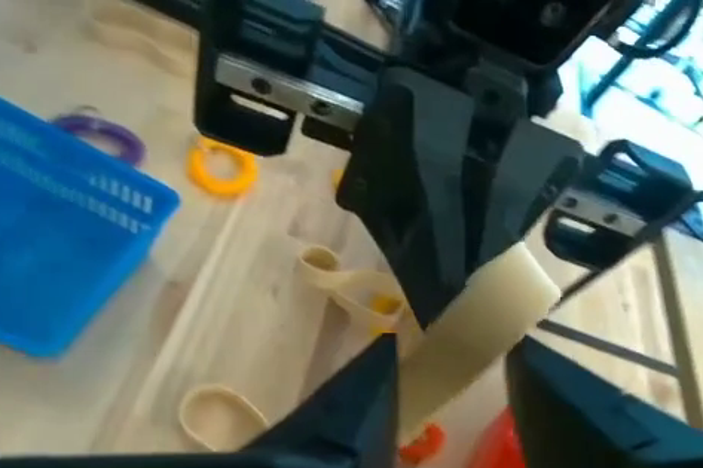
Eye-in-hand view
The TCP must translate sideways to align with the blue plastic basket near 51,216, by 10 in to the left.
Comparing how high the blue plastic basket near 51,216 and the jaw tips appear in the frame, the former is higher.
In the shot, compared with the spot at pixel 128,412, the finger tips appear higher.
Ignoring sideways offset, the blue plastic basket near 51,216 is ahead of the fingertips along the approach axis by 8 in.
